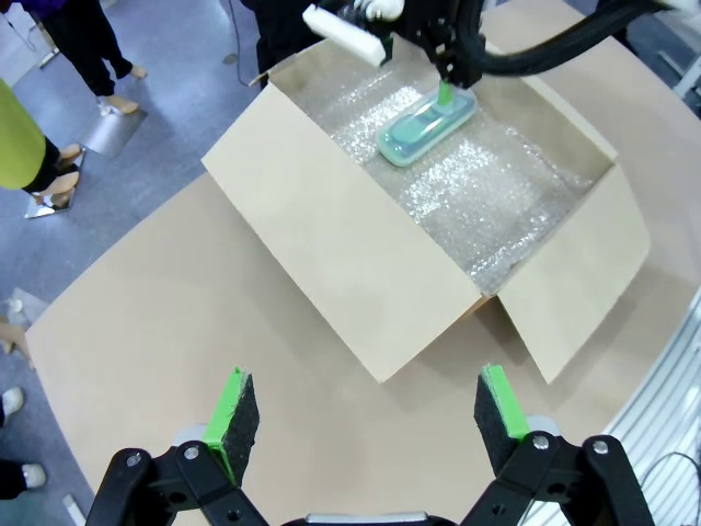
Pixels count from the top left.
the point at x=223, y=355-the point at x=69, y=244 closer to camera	the point at x=223, y=355
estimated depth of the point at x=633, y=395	0.432 m
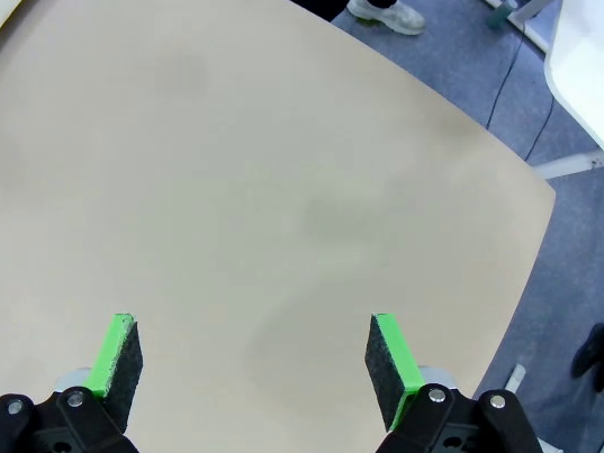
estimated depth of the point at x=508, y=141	1.515 m
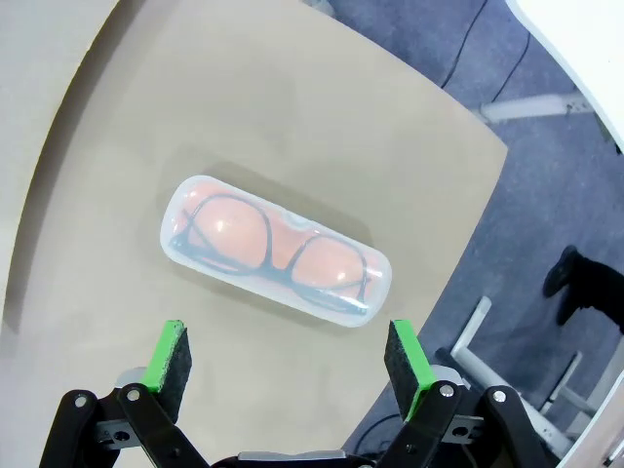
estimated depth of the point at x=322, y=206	0.258 m
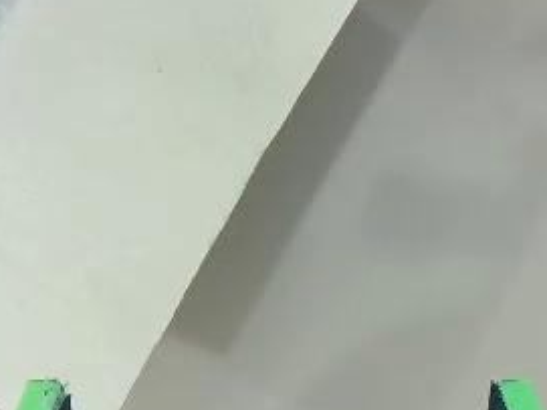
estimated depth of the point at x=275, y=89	0.294 m
